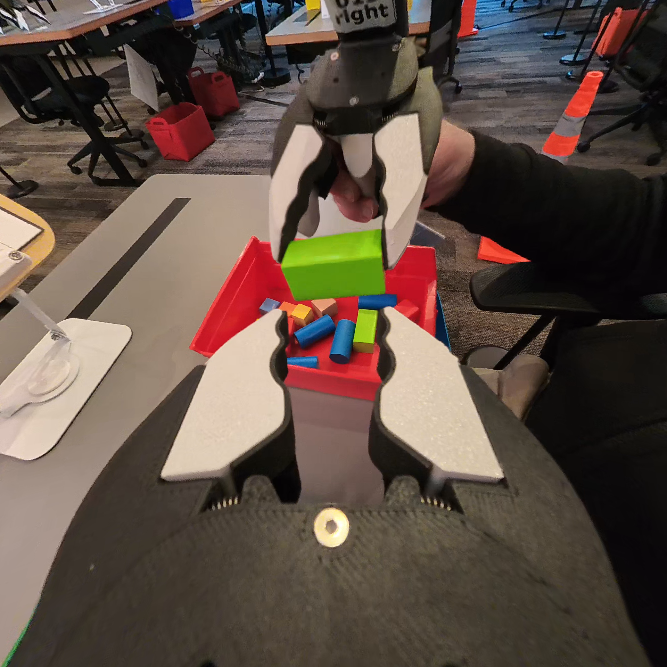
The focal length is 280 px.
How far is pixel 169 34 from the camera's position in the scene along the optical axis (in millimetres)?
2367

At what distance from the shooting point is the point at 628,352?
257 millimetres

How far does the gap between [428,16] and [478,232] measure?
156.7cm

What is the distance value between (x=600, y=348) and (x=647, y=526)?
0.15m

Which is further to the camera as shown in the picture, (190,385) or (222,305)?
(222,305)

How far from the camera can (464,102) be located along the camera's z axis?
102.47 inches

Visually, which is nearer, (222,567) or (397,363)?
(222,567)

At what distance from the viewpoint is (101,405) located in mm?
421

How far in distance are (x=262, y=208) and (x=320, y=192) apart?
0.53m

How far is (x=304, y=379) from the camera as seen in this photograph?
1.138 ft

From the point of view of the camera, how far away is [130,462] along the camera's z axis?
0.06 m

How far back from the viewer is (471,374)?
0.09 meters

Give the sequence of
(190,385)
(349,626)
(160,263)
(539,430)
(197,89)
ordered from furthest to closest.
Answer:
(197,89)
(160,263)
(539,430)
(190,385)
(349,626)

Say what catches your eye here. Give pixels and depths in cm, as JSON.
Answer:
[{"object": "black chair", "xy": [541, 288], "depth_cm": 36.7}, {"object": "red bin", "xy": [231, 306], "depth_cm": 40.5}, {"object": "grey table", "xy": [144, 252], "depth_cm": 61.9}, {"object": "green block", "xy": [334, 269], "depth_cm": 16.3}]

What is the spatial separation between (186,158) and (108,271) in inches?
93.69

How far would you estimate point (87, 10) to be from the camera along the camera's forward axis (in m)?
1.73

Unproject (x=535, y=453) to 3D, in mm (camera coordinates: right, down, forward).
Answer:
(47, 28, 65)

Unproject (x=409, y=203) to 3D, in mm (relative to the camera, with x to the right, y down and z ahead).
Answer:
(42, -72, 156)
